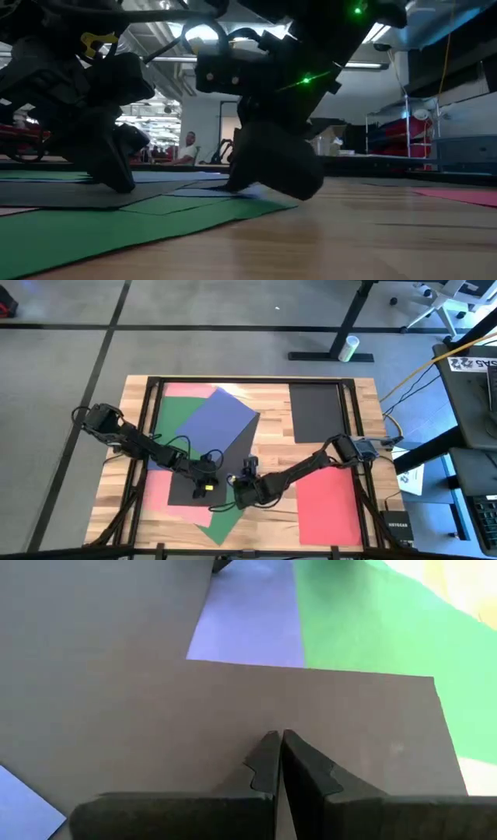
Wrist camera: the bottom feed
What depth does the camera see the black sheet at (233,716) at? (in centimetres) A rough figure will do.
approximately 13 cm
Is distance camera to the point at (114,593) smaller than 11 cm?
no
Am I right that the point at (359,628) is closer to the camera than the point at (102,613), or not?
no
